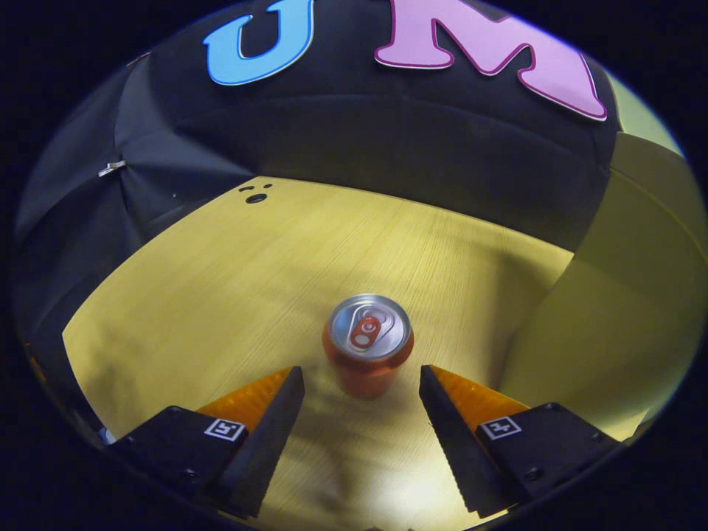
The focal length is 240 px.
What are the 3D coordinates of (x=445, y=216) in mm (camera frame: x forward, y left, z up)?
(449, -184, 114)

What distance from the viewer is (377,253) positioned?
36.1 cm

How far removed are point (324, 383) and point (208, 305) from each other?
0.203 m

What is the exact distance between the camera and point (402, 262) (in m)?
0.343

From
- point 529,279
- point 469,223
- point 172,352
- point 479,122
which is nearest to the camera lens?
point 172,352

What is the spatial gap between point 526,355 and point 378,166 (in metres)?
0.443

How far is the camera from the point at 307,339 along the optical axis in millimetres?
249

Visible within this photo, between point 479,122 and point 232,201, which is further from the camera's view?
point 232,201

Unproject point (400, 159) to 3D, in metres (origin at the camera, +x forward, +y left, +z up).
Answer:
(0.405, -0.088, 0.229)

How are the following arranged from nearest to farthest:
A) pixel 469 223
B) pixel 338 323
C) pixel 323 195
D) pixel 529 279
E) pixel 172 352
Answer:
pixel 338 323, pixel 172 352, pixel 529 279, pixel 469 223, pixel 323 195

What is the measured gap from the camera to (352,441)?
159mm

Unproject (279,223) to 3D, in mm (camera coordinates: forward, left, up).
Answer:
(442, 147, 95)

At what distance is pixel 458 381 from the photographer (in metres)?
0.110

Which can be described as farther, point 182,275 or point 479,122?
point 182,275

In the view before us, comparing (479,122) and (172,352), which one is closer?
(172,352)

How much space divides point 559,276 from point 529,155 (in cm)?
24.7

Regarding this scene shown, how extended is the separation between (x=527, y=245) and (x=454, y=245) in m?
0.173

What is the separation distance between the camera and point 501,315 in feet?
0.861

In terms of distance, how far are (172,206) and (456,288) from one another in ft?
3.016

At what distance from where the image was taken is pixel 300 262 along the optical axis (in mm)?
350

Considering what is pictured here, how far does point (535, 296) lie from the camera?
11.09 inches

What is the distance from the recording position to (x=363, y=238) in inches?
15.43

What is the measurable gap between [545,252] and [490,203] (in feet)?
0.529
